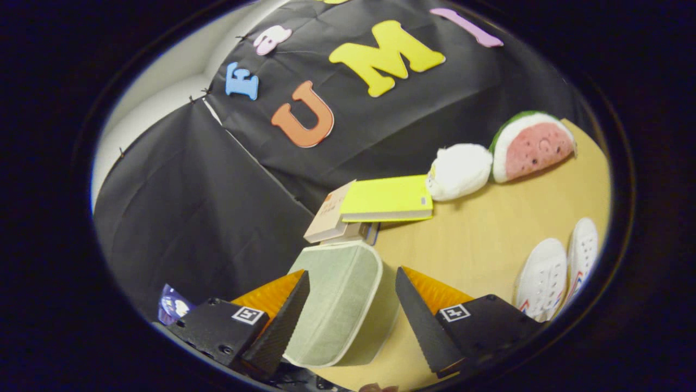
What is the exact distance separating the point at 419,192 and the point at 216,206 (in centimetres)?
94.7

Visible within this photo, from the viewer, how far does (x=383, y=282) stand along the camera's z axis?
0.261 metres

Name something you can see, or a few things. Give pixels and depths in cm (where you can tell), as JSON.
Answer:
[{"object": "white plush", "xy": [459, 170], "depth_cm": 34.3}, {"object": "watermelon plush", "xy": [533, 146]}, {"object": "storage box", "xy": [340, 302], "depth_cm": 19.6}, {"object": "desk", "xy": [478, 239], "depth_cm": 28.2}]

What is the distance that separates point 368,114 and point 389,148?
0.591 feet

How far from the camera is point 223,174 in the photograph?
0.774 metres

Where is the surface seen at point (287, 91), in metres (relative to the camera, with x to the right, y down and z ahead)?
(-0.298, -0.569, 0.601)

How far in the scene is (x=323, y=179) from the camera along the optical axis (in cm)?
87.6

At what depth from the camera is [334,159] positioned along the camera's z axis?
78.8 centimetres

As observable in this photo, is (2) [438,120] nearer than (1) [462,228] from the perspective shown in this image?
No

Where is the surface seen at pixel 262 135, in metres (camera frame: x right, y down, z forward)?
(-0.486, -0.403, 0.792)

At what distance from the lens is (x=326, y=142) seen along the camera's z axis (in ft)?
2.423

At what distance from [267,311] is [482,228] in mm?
393

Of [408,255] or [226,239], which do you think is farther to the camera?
[226,239]

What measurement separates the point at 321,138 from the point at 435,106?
507mm

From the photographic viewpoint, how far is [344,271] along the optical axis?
23.4 cm

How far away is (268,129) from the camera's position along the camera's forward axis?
76.4 cm

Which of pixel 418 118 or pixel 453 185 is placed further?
pixel 418 118

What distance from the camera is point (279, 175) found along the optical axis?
3.122ft
